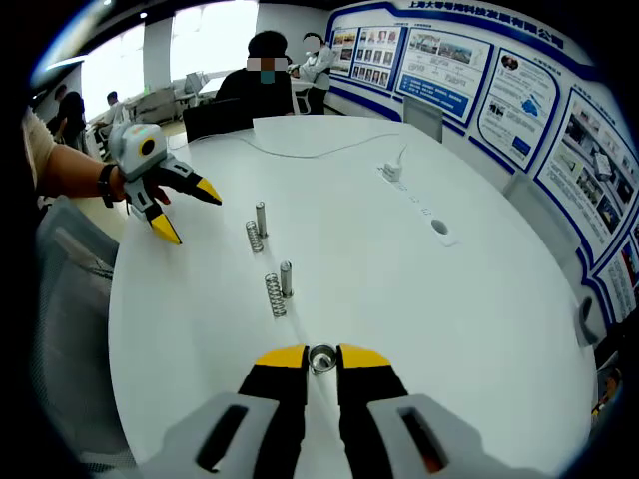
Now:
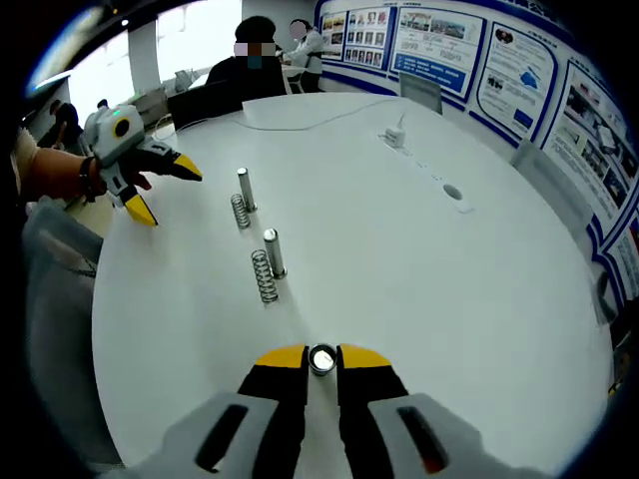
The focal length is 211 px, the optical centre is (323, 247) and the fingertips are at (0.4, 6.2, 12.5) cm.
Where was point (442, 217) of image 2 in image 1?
[431, 248]
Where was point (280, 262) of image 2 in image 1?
[289, 286]
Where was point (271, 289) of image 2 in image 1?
[280, 306]
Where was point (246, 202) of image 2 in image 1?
[259, 229]
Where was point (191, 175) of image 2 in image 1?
[211, 198]
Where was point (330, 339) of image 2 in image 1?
[329, 341]
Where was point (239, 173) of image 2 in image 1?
[257, 206]
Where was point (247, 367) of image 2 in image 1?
[248, 368]
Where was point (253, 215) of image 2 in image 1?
[265, 240]
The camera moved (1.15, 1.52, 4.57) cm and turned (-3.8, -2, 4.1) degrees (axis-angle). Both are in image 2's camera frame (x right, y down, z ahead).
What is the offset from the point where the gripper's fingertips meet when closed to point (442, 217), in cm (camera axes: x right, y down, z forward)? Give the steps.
Same point in image 1: (431, 248)
Lens distortion: too large to triangulate
Estimated depth ≈ 27.0 cm
Right of the camera ≈ 17.4 cm
Down from the camera ≈ -4.4 cm
From the fingertips = (right, down, depth) − fingertips = (17.4, -4.4, 27.0) − (0.4, 6.2, 12.5) = (17.0, -10.6, 14.5) cm
Would the fingertips close on that exact spot? no
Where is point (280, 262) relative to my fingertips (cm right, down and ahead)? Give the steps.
Same point in image 1: (289, 286)
Lens distortion: small
With the camera's turn undone = (289, 286) rotated by (3.8, 2, -4.1) degrees = (299, 274)
Parallax in x = 299 − 280 = 19 px
Pixels from centre = 299 − 323 = -24 px
Depth = (focal length × move right − pixels from centre × move ahead) / parallax = (211 × 1.15 − (-24) × 4.57) / 19 = (242.65 − (-109.68)) / 19 = 352.33 / 19 = 18.5 cm
Right of the camera = (x − centre x) × depth / focal length = (280 − 323) × 18.5 / 211 = -3.8 cm
Down from the camera = (y − centre y) × depth / focal length = (262 − 247) × 18.5 / 211 = 1.3 cm
From the fingertips = (right, down, depth) − fingertips = (-3.8, 1.3, 18.5) − (0.4, 6.2, 12.5) = (-4.2, -4.9, 6.0) cm
Would the fingertips close on that exact spot? no
